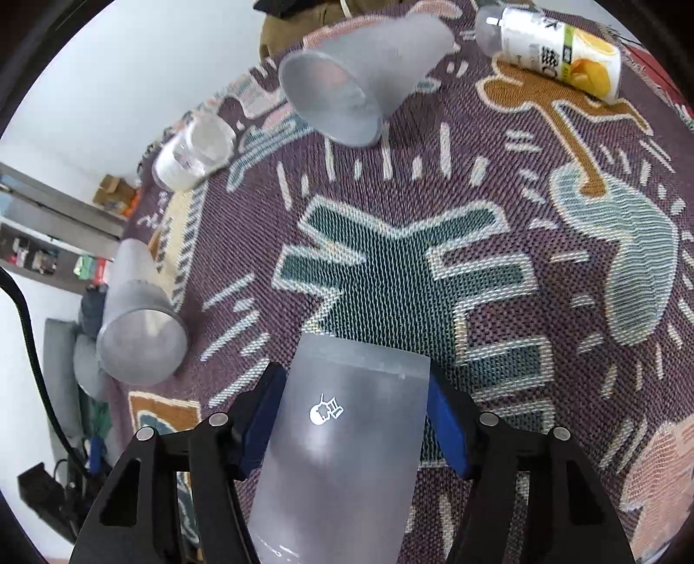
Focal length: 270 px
1. depth of the frosted cup at (347,434)
Measure in centimeters.
9.0 centimeters
2. Can the camera see the cloth right now?
Yes
3. How far does the camera sit from the spot at pixel (477,119)? Measure in centimeters.
14.3 centimeters
4. From this vantage point, how far off is the spot at pixel (355,503)? Measure in centimeters.
7.7 centimeters
